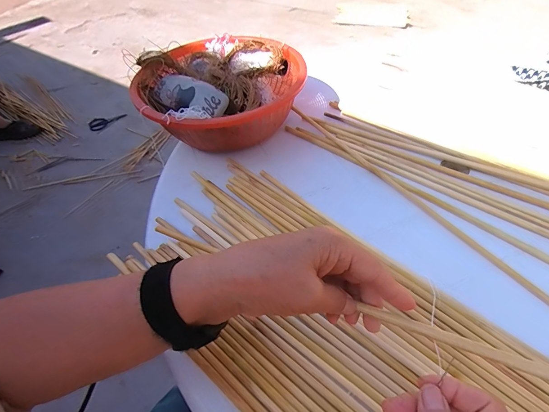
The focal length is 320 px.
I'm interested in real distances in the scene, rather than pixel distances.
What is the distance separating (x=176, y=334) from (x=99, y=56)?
273.5 cm

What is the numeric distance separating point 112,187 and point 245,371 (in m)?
1.419

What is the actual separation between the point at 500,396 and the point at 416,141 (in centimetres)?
35.1

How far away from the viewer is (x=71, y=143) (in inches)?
72.11

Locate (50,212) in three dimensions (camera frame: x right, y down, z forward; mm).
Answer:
(-973, 27, 1478)

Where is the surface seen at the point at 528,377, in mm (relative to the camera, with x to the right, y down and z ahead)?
(241, 162, 278)

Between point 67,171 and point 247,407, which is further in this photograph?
point 67,171

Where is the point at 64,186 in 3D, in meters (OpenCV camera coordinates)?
(-0.964, -0.088, 1.562)

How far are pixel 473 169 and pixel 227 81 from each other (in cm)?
38.8

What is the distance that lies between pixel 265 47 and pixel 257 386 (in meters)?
0.480

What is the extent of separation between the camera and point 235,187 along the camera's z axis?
1.511 feet

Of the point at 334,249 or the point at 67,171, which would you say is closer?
the point at 334,249

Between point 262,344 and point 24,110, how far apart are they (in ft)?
7.303

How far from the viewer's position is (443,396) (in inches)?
7.57

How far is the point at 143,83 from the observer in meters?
0.504

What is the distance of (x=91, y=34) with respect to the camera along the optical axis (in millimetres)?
2212

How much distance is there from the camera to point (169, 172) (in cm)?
50.8

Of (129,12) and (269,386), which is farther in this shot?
(129,12)

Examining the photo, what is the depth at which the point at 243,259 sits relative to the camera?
202 millimetres

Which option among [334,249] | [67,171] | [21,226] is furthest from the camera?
[67,171]

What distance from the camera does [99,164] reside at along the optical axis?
65.64 inches

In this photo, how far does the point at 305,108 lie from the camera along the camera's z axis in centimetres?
58.4

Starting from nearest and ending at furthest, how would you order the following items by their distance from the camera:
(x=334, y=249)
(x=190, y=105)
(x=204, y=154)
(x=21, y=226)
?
(x=334, y=249)
(x=190, y=105)
(x=204, y=154)
(x=21, y=226)
